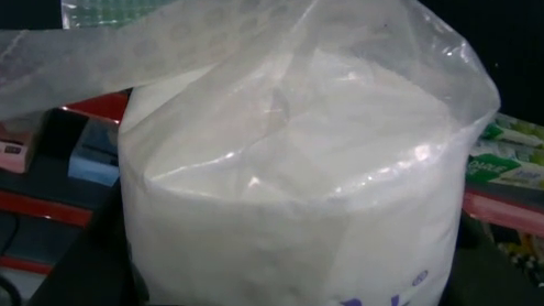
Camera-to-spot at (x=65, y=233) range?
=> 95.9 cm
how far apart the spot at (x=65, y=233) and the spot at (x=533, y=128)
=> 106.2 cm
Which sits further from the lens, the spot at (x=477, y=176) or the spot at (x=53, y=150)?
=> the spot at (x=53, y=150)
